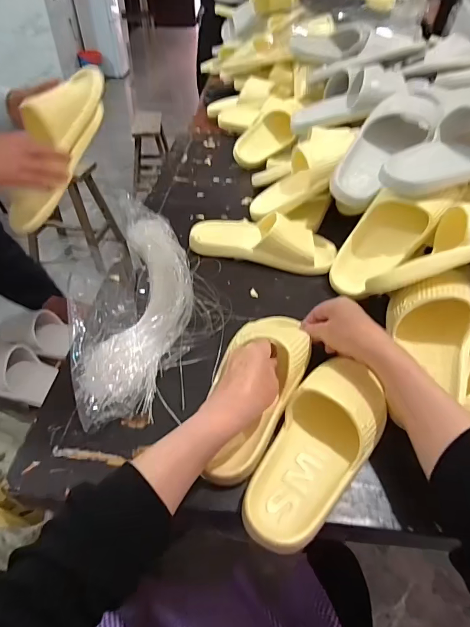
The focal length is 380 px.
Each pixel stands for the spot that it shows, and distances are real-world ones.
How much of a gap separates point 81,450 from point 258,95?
1029 mm

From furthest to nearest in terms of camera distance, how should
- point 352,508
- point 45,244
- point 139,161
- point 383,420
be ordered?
point 139,161
point 45,244
point 383,420
point 352,508

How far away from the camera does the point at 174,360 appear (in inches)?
19.60

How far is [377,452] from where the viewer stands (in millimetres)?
430

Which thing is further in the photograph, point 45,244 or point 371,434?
point 45,244

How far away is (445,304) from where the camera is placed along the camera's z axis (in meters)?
0.475

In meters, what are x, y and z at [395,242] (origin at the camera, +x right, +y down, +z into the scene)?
(0.248, -0.109, 0.592)

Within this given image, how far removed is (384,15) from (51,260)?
2051 millimetres

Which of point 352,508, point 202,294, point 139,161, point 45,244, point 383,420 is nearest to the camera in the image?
point 352,508

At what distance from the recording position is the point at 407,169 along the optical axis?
0.582 m

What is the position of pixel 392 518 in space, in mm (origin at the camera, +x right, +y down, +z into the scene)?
(161, 209, 391)

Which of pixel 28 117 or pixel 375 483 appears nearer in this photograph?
pixel 375 483

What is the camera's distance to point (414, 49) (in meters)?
0.860

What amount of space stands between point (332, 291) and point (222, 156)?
54.6 cm

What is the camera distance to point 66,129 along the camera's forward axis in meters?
0.648

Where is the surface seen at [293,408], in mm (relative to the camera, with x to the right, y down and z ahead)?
(67, 108, 436)

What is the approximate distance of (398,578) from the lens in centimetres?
113.8

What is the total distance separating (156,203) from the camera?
0.815 m

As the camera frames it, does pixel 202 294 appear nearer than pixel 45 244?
Yes

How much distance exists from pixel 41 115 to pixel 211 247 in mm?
347

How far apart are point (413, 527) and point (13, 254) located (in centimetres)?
122.8

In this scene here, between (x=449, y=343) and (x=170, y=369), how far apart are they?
0.354 meters

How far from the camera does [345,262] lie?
0.618 meters
